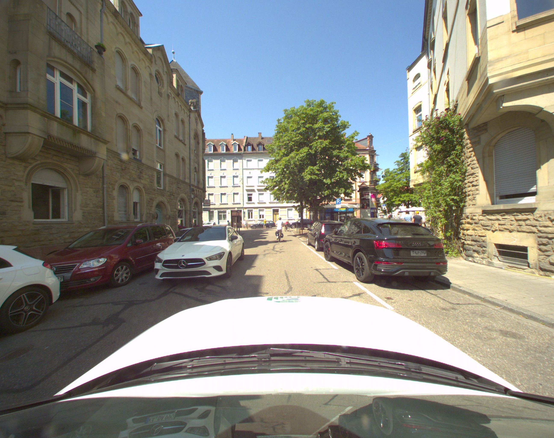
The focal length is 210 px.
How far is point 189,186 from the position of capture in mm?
20886

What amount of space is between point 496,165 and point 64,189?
18.1m

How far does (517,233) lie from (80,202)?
1560 cm

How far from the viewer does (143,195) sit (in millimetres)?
13594

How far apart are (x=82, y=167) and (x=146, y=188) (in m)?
4.76

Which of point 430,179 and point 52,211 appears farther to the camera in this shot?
point 52,211

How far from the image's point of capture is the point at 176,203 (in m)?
18.0

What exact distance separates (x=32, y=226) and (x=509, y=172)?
50.7 ft

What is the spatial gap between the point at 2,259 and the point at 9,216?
5.79m

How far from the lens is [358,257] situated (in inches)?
218

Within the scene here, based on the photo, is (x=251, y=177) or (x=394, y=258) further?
(x=251, y=177)

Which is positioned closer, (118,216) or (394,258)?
(394,258)

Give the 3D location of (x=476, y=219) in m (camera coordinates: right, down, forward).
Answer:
(6.22, 0.05, 6.61)

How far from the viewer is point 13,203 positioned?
682 cm

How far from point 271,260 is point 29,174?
9035mm

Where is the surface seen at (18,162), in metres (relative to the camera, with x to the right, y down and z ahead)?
(-8.81, -1.83, 6.97)

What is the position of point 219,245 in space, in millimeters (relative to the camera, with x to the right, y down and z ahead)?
(-1632, 735, 5502)

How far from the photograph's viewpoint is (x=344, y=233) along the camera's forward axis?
258 inches

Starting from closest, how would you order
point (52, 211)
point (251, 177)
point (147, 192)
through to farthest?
point (52, 211), point (147, 192), point (251, 177)

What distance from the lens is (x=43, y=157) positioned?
7.73 meters

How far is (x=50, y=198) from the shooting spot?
8870 mm

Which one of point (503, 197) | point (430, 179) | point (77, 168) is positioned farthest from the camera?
point (77, 168)

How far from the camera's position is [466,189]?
697 cm
